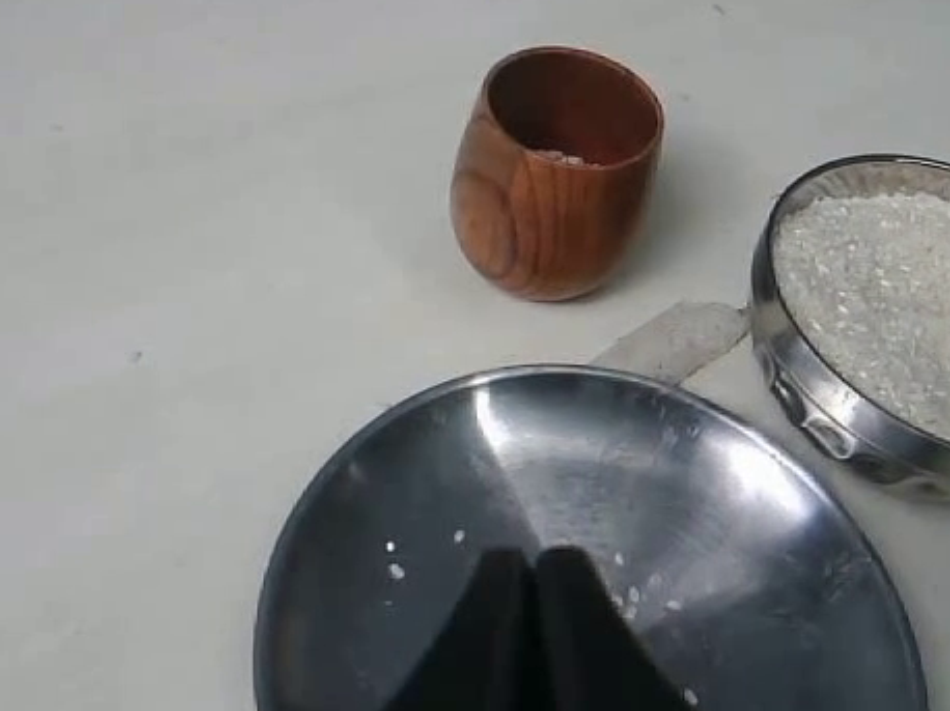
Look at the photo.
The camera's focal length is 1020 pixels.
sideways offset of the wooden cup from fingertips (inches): right: 0.3
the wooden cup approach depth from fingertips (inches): 9.7
